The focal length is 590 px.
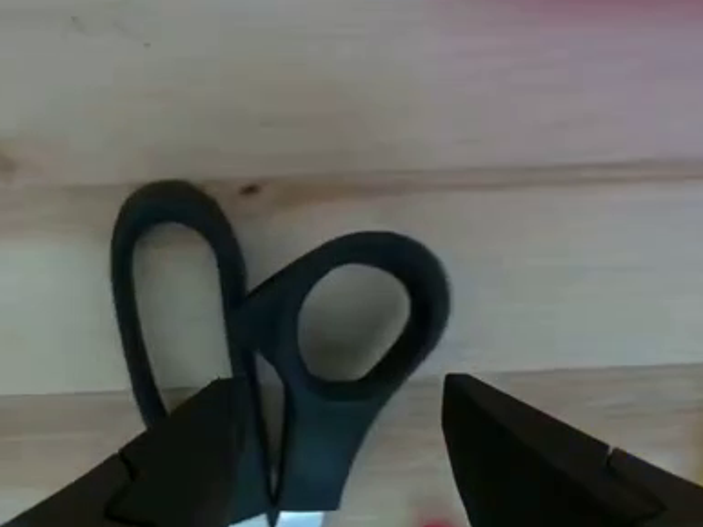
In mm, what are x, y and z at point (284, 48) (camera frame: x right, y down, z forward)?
(-14, -43, 118)

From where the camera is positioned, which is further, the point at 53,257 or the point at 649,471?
the point at 53,257

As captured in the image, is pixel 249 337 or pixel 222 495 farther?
pixel 249 337

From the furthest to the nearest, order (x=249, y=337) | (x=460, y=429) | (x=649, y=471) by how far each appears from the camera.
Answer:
(x=249, y=337)
(x=460, y=429)
(x=649, y=471)

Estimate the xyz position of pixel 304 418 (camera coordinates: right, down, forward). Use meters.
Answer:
(-0.010, 0.034, 0.126)

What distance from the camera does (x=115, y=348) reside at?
0.129 meters

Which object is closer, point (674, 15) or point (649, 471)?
point (649, 471)

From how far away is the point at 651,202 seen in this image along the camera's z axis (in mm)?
137

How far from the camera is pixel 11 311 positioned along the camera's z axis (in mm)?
123

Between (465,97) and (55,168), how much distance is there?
86 millimetres

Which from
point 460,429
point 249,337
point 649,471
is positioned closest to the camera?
point 649,471

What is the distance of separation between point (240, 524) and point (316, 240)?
0.070 metres

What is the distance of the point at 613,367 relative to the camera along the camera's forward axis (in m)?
0.147

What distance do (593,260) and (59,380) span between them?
0.125 metres

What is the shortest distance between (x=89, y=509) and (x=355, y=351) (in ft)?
0.282

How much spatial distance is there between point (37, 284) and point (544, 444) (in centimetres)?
10.5

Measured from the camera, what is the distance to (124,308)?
0.120 metres

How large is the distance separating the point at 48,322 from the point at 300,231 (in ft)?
0.198

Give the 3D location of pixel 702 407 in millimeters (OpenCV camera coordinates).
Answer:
(86, 36, 153)

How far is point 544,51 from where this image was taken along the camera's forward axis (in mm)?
126

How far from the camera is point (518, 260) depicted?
137 millimetres

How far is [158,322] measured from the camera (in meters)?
0.129

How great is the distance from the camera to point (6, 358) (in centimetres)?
12.6
